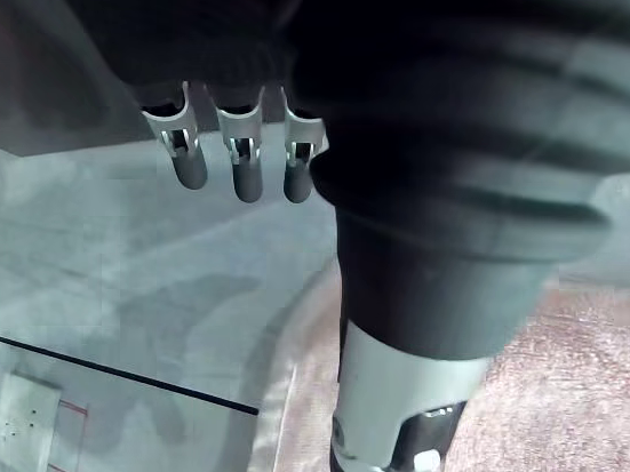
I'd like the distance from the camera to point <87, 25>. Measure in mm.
approximately 72 mm
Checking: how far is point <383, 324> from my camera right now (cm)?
approximately 7.0 cm
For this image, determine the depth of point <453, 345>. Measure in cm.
approximately 6.7 cm
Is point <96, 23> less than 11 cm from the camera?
yes
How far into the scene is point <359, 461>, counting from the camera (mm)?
approximately 94 mm
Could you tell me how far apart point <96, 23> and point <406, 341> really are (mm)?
approximately 89 mm
